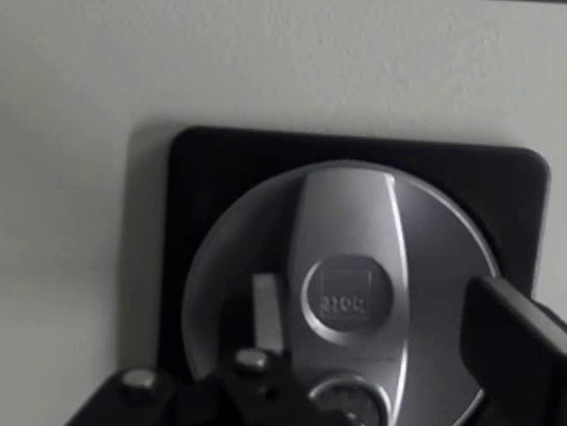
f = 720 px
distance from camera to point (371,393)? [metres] Looks like 0.159m.
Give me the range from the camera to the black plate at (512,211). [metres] Looks like 0.167m.
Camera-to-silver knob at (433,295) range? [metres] Estimated at 0.166m.
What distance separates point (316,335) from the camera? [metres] Looks like 0.158m.
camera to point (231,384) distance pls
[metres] Depth: 0.116m.
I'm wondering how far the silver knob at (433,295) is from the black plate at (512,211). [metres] roughly 0.026m
